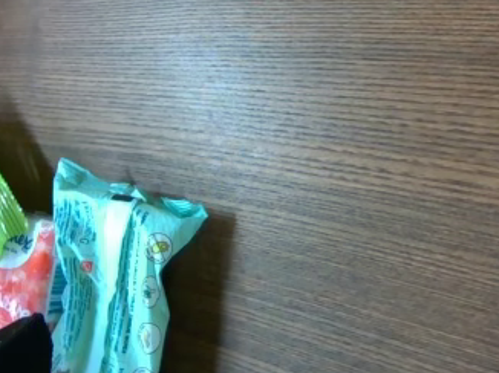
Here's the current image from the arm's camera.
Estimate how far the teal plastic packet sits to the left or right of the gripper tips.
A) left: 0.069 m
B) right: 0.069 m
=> A
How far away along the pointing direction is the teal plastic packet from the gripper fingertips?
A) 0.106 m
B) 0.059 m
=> A
